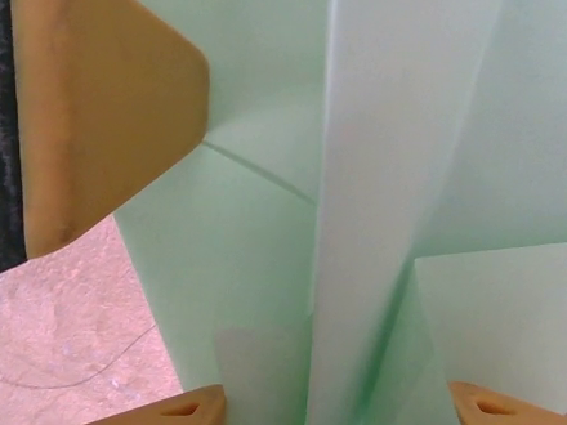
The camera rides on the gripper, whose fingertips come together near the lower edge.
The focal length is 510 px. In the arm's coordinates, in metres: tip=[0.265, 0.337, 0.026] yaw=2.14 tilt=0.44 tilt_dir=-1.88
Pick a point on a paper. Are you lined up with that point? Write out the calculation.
Paper: at (482, 97)
Going straight down, the gripper lands at: (355, 379)
Offset right in the image: about 0.023 m
Offset up in the image: about 0.056 m
Image right, in the arm's axes = (cos(yaw), sin(yaw)) = (cos(2.14), sin(2.14)) = (-0.539, 0.842)
Image up, in the arm's axes = (-sin(yaw), cos(yaw)) = (-0.842, -0.539)
Move = offset right * image right + offset up * image up = 0.023 * (-0.539, 0.842) + 0.056 * (-0.842, -0.539) = (-0.060, -0.011) m
Goal = tip + move = (0.265, 0.337) + (-0.060, -0.011) = (0.205, 0.326) m
Length of the move = sqrt((-0.060)^2 + (-0.011)^2) = 0.061 m
Lined up (within 0.02 m)? 0.061 >= 0.02, so no
